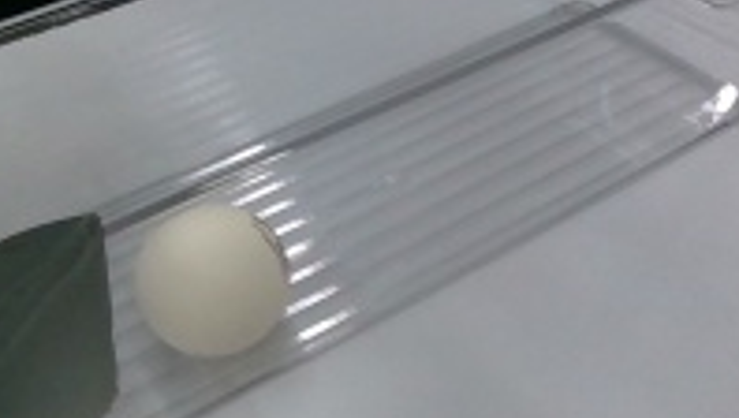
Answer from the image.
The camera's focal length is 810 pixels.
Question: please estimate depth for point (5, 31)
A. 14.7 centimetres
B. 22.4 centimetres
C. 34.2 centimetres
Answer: B

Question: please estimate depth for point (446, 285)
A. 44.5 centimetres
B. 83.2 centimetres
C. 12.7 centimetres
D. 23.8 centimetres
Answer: D

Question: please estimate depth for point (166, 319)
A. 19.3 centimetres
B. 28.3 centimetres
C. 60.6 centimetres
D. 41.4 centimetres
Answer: A

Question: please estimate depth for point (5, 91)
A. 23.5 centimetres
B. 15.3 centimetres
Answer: A

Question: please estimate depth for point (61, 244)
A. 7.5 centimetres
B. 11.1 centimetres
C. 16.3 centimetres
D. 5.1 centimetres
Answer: A

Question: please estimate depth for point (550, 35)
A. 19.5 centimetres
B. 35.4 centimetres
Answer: A

